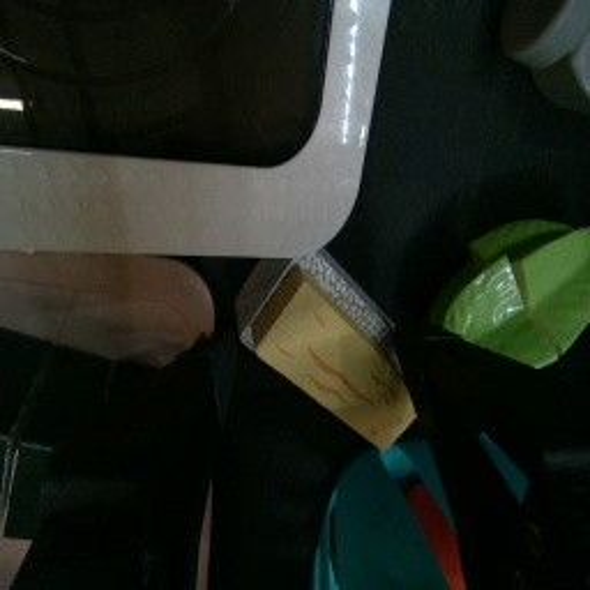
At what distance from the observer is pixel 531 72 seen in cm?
13.7

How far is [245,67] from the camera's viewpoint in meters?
0.09

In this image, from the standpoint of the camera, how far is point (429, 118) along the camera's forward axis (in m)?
0.14

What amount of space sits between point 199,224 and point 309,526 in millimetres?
174

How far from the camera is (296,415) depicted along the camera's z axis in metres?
0.18

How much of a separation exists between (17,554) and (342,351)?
6.95 inches

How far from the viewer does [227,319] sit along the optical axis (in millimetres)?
151

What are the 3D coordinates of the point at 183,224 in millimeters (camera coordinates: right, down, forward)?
(-31, -14, 98)

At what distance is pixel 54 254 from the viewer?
115 millimetres

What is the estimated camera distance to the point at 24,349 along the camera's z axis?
0.13m

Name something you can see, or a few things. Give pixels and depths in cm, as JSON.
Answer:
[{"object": "green toy", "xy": [535, 289], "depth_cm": 13.8}, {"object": "egg sushi", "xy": [335, 360], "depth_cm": 13.0}, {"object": "white tray", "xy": [220, 203], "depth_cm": 9.8}]

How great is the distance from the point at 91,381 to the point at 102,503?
0.07 m

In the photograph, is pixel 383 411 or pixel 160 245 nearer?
pixel 160 245

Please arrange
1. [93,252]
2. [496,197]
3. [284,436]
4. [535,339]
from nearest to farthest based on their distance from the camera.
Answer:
[93,252]
[535,339]
[496,197]
[284,436]

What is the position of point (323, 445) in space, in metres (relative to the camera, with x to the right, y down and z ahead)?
(0.014, 0.062, 0.195)

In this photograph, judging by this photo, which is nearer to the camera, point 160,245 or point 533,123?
point 160,245

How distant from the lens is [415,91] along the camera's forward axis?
5.16 inches

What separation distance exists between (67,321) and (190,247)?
0.222 feet
